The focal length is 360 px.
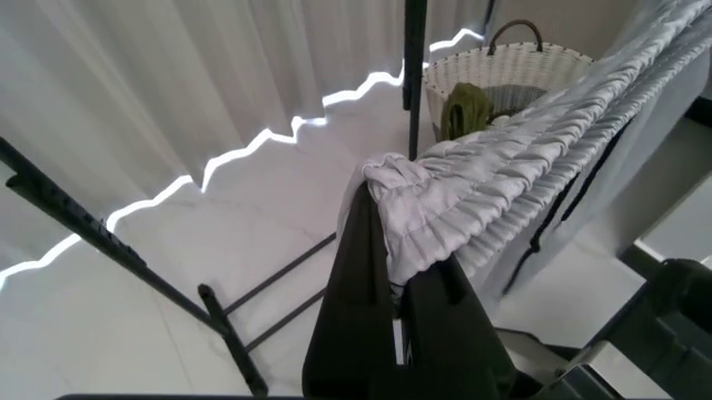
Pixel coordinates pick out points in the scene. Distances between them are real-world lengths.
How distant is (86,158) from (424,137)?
122.8cm

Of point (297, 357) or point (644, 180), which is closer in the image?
point (297, 357)

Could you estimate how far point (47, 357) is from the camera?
109.7cm

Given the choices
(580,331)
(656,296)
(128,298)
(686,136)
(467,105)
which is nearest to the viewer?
(656,296)

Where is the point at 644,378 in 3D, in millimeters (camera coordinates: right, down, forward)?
(386, 237, 478)

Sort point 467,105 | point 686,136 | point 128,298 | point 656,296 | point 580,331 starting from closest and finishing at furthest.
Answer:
point 656,296 → point 467,105 → point 580,331 → point 128,298 → point 686,136

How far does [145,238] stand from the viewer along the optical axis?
4.362ft

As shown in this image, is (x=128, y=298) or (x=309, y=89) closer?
(x=128, y=298)

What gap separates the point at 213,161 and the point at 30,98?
1.990 feet

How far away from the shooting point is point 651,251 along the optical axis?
1.005 m

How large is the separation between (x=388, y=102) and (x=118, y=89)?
1062mm

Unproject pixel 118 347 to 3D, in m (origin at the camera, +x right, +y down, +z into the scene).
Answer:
(-0.728, 0.451, 1.100)

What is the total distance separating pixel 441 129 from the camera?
953 mm

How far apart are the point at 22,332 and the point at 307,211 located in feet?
3.250

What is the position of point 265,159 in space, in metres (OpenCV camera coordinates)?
(-0.375, -0.175, 1.518)

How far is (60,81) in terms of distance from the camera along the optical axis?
1011 mm

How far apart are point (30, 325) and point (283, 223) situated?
2.856 ft

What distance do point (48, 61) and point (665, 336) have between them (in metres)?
1.472

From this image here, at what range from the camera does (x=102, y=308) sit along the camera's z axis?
117.9 centimetres

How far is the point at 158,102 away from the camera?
1208mm

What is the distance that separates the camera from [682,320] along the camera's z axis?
52.7 cm

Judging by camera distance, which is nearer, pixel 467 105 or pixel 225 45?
pixel 467 105

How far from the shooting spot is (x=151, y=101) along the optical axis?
1.184 m
